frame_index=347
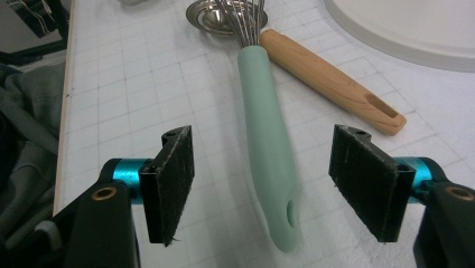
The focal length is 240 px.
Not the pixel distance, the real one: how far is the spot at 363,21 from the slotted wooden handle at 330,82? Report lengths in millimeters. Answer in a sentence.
I'd say 84 mm.
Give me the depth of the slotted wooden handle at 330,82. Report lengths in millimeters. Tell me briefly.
About 162 mm.
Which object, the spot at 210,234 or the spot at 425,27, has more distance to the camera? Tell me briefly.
The spot at 425,27.
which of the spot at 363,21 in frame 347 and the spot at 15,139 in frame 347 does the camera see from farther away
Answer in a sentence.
The spot at 15,139 in frame 347 sits farther back.
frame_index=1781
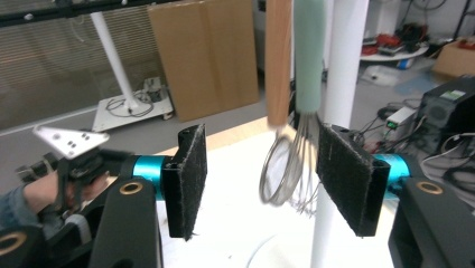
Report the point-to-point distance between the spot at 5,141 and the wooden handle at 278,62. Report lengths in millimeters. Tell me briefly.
~2917 mm
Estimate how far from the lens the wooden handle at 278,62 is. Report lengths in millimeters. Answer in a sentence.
I'd estimate 172 mm.
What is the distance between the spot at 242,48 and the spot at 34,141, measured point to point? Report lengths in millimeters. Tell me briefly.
approx 1977 mm
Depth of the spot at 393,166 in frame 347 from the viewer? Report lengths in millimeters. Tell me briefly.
About 66 mm.
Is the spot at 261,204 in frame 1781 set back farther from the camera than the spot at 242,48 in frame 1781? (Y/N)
N.
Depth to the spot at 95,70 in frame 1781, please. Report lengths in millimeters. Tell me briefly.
2344 mm or so.
